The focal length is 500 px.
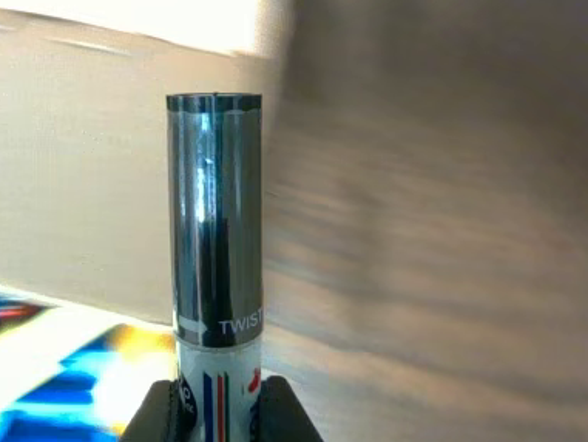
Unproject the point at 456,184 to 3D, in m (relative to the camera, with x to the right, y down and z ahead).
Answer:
(0.073, -0.017, 0.243)

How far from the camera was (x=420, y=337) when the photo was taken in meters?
0.243

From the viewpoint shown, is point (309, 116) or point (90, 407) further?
point (309, 116)

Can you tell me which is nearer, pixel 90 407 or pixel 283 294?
pixel 90 407

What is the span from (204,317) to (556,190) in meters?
0.219

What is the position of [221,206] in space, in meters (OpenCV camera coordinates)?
(-0.011, -0.002, 0.072)

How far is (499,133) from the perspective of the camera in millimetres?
244

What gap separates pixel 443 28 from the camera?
24.1cm

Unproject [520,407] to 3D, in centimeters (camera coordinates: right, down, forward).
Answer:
(10.5, 8.7, 24.8)

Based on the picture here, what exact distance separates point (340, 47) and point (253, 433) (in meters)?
0.197

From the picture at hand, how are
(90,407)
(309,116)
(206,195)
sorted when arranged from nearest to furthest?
(206,195) → (90,407) → (309,116)

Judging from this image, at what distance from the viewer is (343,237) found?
239 millimetres

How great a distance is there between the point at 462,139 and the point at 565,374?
119 millimetres

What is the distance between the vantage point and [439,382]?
24.4cm

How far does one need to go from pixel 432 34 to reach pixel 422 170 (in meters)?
0.062

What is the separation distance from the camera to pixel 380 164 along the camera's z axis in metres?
0.240

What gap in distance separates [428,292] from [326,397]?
69 mm

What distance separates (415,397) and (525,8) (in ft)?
0.609

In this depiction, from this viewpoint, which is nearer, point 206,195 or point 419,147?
point 206,195

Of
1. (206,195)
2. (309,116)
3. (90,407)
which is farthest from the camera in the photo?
(309,116)

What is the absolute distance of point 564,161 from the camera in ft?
0.810

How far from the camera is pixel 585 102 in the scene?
0.247 meters

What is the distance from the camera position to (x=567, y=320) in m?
0.249
